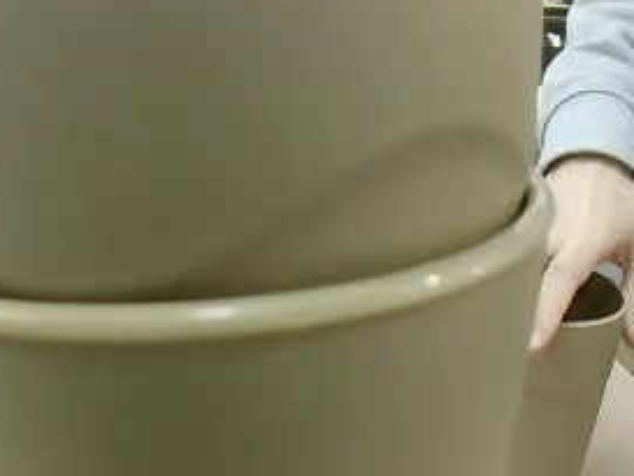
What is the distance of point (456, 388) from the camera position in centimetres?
7.2

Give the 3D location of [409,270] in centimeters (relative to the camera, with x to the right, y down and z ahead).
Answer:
(0.7, 0.3, 6.7)

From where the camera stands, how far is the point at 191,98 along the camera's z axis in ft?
0.18

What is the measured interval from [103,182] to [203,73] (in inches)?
0.41

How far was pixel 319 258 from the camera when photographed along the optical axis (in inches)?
2.48

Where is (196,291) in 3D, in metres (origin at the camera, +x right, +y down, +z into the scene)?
(-0.009, 0.004, 0.061)

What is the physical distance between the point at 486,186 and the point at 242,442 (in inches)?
1.15

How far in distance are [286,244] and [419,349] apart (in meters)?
0.01

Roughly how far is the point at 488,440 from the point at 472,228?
2.3cm

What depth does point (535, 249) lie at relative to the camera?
0.07 metres

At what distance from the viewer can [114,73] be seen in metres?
0.06

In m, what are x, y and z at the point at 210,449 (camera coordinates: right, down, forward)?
(-0.008, 0.017, 0.064)

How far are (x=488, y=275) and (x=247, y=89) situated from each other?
27mm

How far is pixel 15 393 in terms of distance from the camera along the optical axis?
0.202 feet

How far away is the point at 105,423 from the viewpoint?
6.2 centimetres

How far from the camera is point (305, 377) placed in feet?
0.21

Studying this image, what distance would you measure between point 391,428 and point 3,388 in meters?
0.03

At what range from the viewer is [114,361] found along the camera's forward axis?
6.0cm
